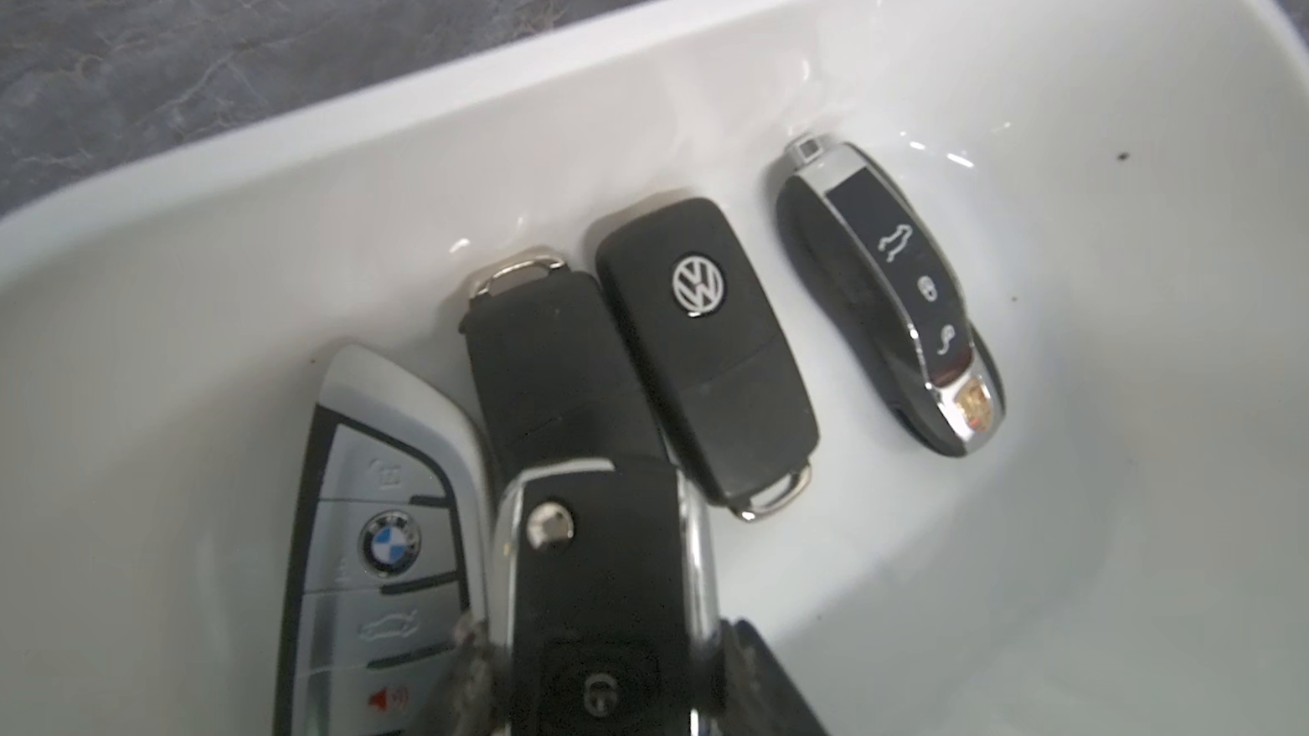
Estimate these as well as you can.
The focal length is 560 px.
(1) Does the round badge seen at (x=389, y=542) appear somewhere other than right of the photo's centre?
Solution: yes
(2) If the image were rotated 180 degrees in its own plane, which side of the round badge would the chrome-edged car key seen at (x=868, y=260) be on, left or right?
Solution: left
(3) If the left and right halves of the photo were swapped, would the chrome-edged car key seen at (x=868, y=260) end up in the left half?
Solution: yes
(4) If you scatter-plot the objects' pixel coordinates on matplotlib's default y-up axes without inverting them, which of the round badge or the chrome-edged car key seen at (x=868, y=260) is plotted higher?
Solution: the round badge
